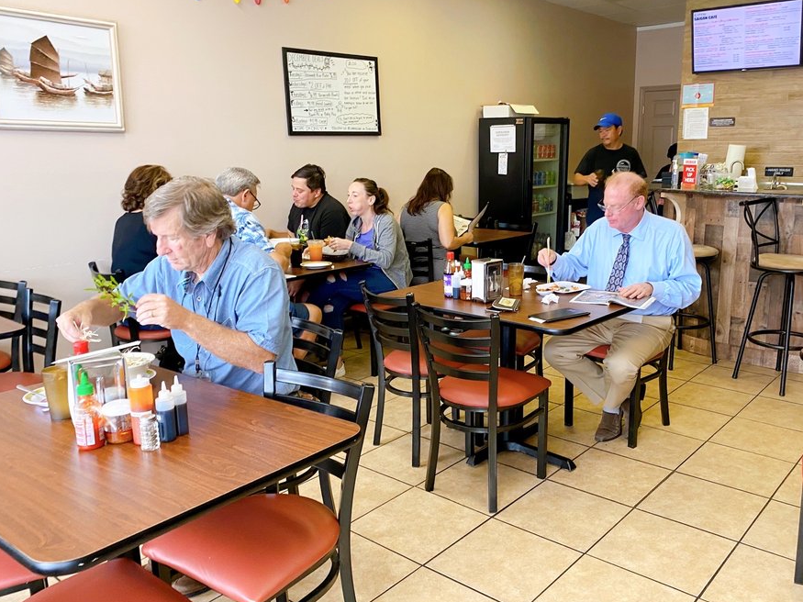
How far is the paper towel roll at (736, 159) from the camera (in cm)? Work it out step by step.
Edge pixels: (736, 144), (734, 178)
True span: about 27.1 cm
Span in the image = sqrt((736 - 734)^2 + (178 - 144)^2) = 34 px
Focal length: about 670 px
Distance = focal length * true span / span in the image = 670 * 27.1 / 34 = 534.0 cm
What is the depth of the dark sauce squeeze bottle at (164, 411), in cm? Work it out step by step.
Edge pixels: (162, 381), (168, 442)
True span: about 14.4 cm
Span in the image = sqrt((168 - 162)^2 + (442 - 381)^2) = 61 px
Distance = focal length * true span / span in the image = 670 * 14.4 / 61 = 158.2 cm
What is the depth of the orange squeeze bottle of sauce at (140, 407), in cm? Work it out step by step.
Edge pixels: (133, 378), (140, 444)
True span: about 15.4 cm
Span in the image = sqrt((140 - 133)^2 + (444 - 378)^2) = 66 px
Distance = focal length * true span / span in the image = 670 * 15.4 / 66 = 156.3 cm
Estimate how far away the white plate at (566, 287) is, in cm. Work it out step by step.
Edge pixels: (536, 287), (589, 287)
True span: about 25.8 cm
Span in the image = 589 - 536 = 53 px
Distance = focal length * true span / span in the image = 670 * 25.8 / 53 = 326.2 cm
